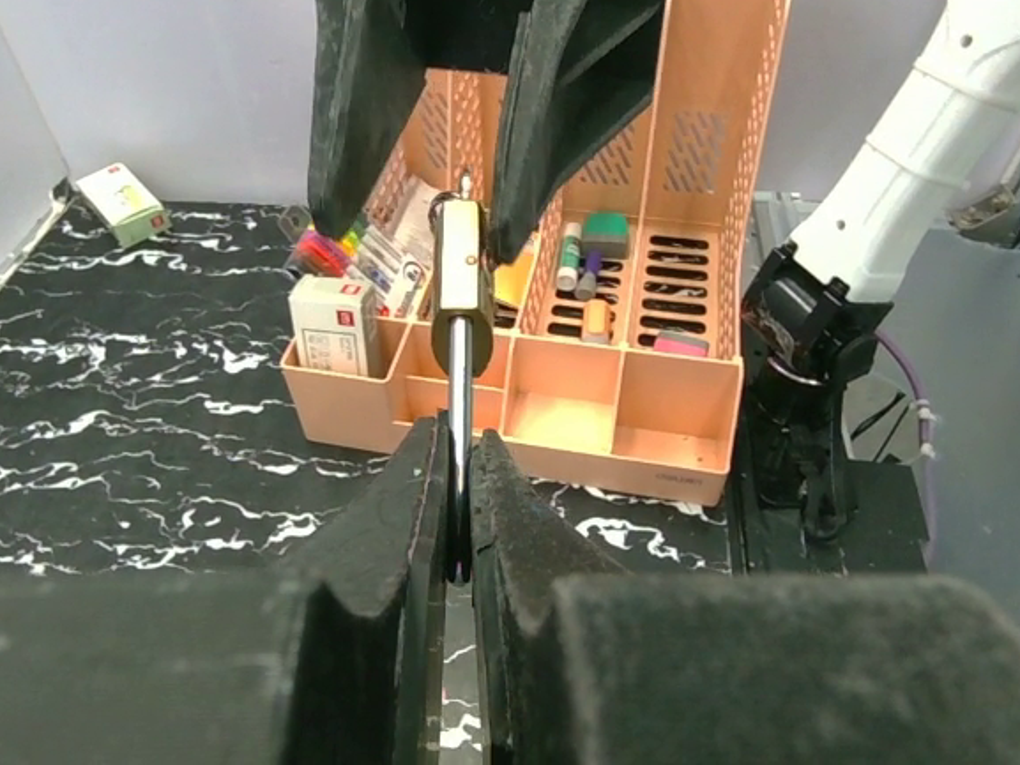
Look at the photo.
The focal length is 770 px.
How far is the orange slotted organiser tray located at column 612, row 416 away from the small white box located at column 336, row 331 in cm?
20.7
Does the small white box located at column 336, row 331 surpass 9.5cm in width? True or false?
false
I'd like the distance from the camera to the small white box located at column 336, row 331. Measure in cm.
55.2
